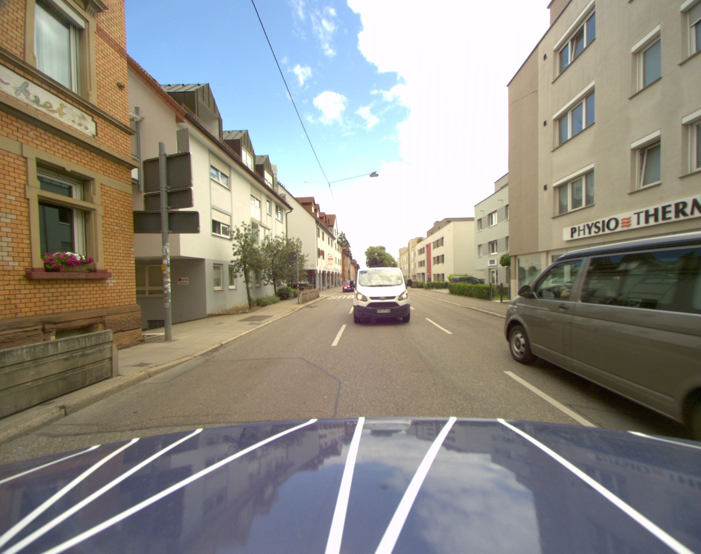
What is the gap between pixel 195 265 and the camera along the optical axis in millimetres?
13352

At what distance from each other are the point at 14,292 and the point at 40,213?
1704 mm

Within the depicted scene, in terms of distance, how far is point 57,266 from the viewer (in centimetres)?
519

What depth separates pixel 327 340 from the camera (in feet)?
24.9

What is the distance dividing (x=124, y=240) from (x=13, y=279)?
2.26 meters

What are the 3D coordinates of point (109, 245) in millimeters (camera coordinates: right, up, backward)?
(-5571, 707, -6383)

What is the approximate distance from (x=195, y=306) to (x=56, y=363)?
10.4 m

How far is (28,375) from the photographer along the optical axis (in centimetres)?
341

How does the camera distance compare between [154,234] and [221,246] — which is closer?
[154,234]

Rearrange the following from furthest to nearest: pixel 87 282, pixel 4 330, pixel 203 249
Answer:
pixel 203 249
pixel 87 282
pixel 4 330

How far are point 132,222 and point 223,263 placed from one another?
7609 mm

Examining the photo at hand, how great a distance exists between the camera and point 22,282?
15.6 feet

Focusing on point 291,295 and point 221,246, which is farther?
point 291,295

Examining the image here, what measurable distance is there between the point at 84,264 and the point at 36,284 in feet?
3.60

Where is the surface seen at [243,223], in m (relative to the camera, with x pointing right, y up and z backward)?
(-5.86, 2.79, -14.63)

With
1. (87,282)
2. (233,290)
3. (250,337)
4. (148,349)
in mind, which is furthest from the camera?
(233,290)

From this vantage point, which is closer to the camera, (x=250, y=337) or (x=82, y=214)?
(x=82, y=214)

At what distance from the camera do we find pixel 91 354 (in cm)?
414

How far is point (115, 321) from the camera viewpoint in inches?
252

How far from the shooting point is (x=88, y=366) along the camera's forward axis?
4084mm

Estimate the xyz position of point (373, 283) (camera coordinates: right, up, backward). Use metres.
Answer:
(0.84, -0.28, -11.29)

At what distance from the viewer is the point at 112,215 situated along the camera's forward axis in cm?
646

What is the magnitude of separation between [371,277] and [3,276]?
29.8 ft
